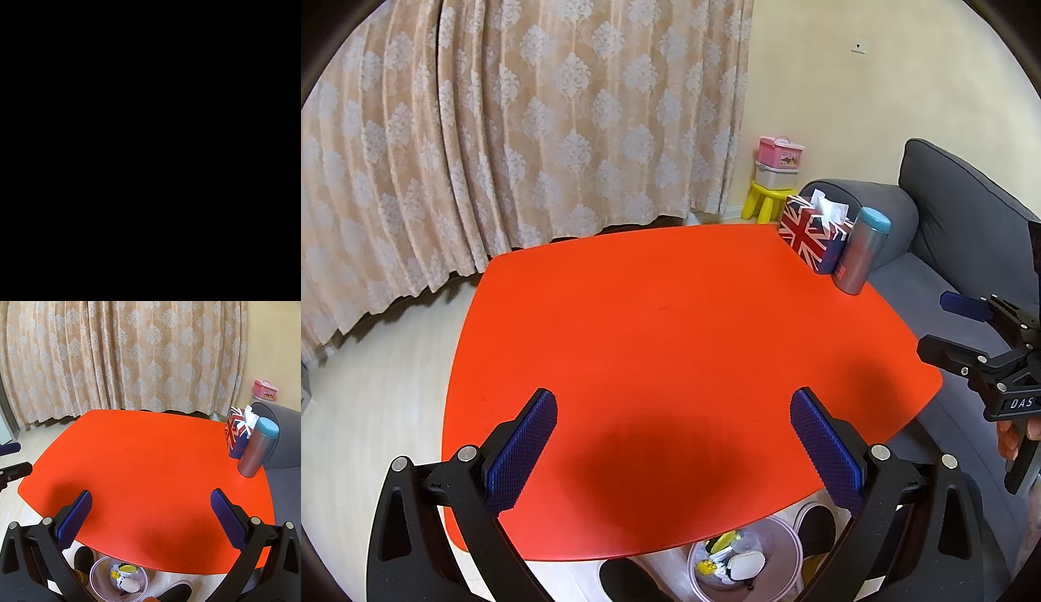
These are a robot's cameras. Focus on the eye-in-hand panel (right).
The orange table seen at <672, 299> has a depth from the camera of 42.0 centimetres.
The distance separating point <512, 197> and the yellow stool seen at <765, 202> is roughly 130.8 centimetres.
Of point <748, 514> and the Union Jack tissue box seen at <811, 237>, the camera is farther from the Union Jack tissue box seen at <811, 237>.
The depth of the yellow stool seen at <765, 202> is 148.9 centimetres.
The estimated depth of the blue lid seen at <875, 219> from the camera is 36.3 centimetres.
